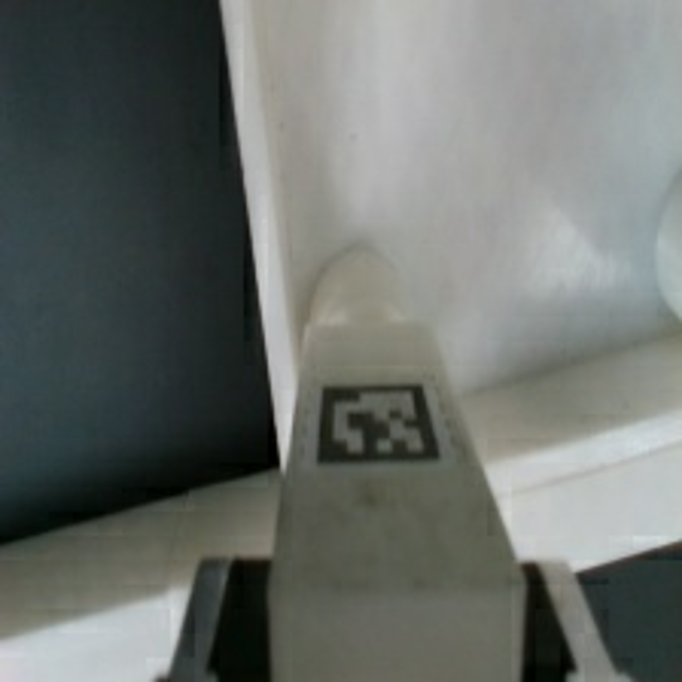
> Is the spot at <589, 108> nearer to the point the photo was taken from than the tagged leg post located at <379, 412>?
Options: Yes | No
No
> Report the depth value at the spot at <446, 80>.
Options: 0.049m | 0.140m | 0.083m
0.140m
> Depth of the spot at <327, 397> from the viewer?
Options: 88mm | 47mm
88mm
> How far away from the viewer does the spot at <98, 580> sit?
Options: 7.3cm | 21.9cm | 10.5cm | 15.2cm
15.2cm
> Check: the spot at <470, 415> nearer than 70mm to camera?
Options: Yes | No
No
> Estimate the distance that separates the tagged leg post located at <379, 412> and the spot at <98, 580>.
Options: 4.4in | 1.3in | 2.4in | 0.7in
4.4in
